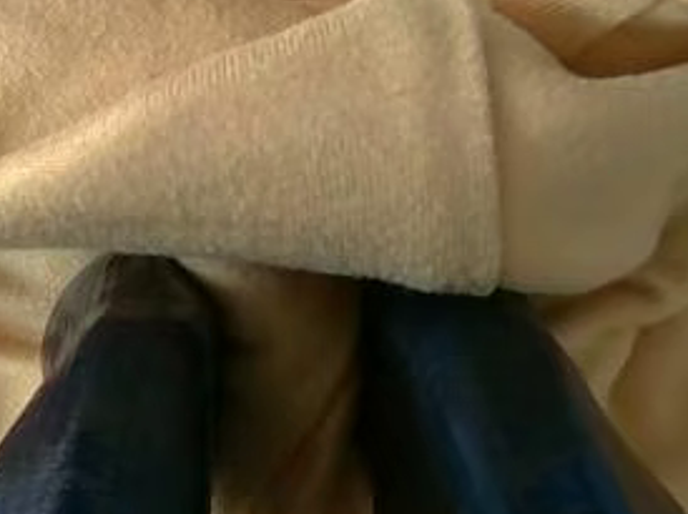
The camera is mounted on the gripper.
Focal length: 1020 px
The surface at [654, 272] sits 9.0 cm from the camera.
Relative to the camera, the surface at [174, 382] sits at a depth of 6.6 cm.
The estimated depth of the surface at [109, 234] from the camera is 7.0 cm.
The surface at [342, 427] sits 8.4 cm from the camera.
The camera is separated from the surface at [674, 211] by 8.5 cm.
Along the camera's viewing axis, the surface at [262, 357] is 7.9 cm out.
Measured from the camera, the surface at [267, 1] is 8.0 cm away.
